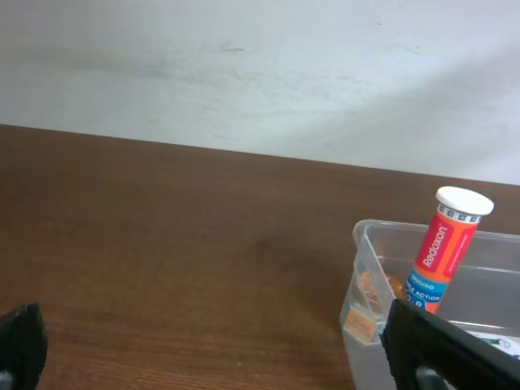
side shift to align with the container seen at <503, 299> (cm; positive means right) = +25
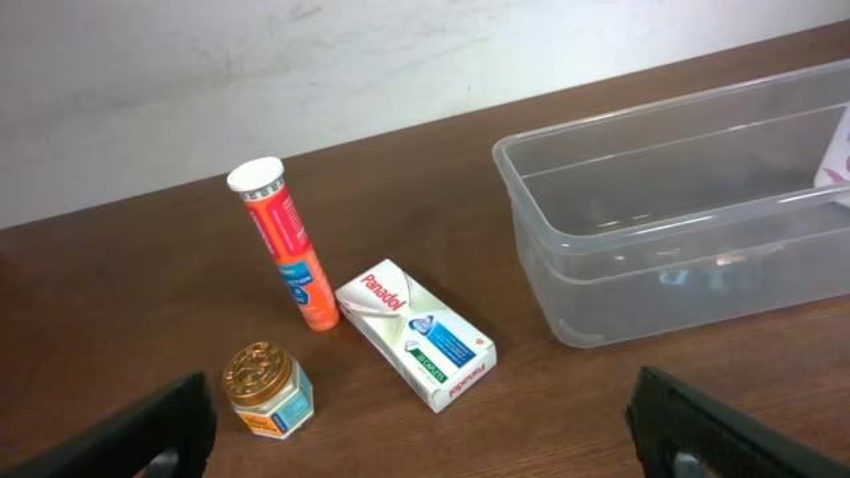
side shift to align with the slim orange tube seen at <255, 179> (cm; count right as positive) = -10
